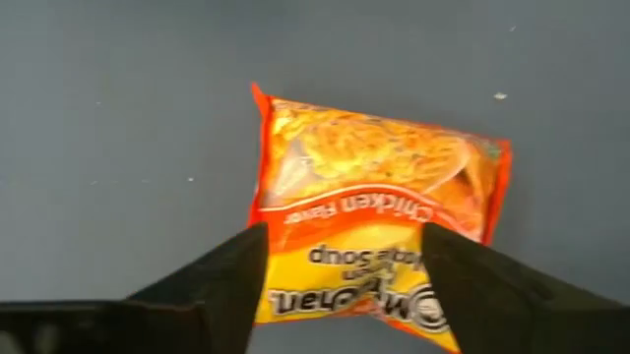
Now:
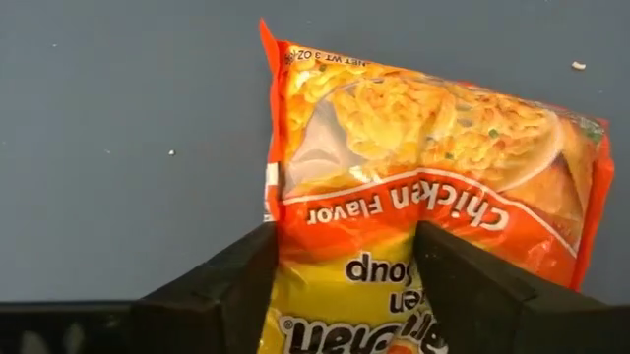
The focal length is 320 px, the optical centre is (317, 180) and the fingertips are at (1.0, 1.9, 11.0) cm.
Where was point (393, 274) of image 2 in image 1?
[345, 258]
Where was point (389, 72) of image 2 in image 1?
[342, 116]
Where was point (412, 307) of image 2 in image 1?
[363, 275]
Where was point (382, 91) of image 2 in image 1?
[336, 131]
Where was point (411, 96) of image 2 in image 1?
[356, 135]
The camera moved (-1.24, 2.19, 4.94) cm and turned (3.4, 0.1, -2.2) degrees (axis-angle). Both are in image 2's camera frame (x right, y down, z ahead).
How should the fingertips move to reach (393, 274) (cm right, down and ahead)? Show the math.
Match in image 1: (345, 258)
Lens distortion: small
Without the rotation = (345, 258) rotated by (-3.4, -0.1, 2.2) degrees = (341, 279)
Parallax in x = 341 - 393 = -52 px
Pixels from centre = 341 - 317 = 24 px
Depth = (focal length * move right - pixels from centre * move ahead) / parallax = (320 * (-1.24) - 24 * 4.94) / (-52) = (-396.8 - 118.56) / (-52) = -515.36 / (-52) = 9.9 cm
Right of the camera = (x - centre x) * depth / focal length = (393 - 317) * 9.9 / 320 = 2.4 cm
Down from the camera = (y - centre y) * depth / focal length = (274 - 180) * 9.9 / 320 = 2.9 cm
From the fingertips = (right, down, depth) - fingertips = (2.4, 2.9, 9.9) - (1.0, 1.9, 11.0) = (1.4, 1.0, -1.1) cm
Between the fingers? yes
